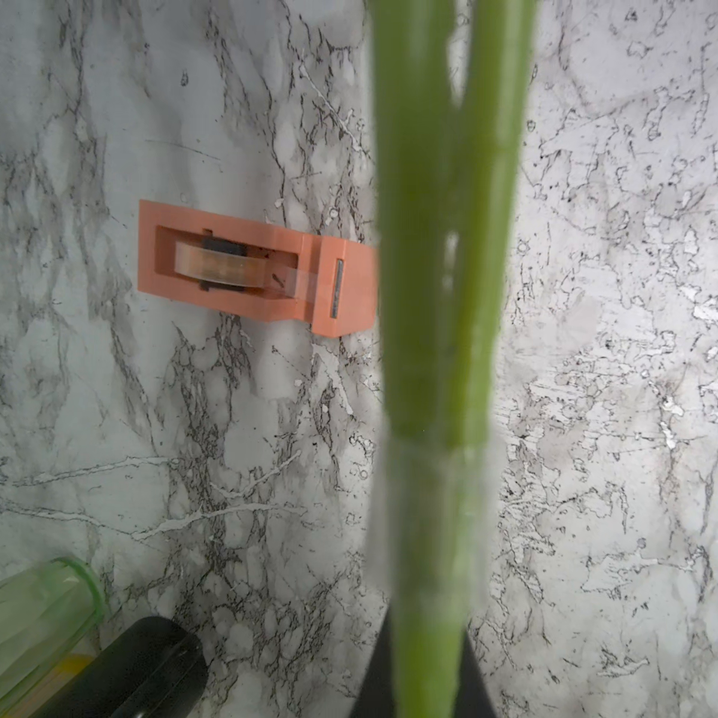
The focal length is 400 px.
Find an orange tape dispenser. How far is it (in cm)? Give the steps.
Position in the image: (266, 273)
Endpoints: (246, 316), (264, 224)
Size in pixels = √((264 − 246)² + (316 − 224)²) = 94 px
Actual size ≈ 4.2 cm
Depth = focal length × actual size ÷ size in pixels = 400 × 4.2 ÷ 94 = 17.9 cm
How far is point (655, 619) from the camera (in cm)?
23.5
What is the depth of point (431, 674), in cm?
6.6
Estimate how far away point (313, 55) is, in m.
0.220
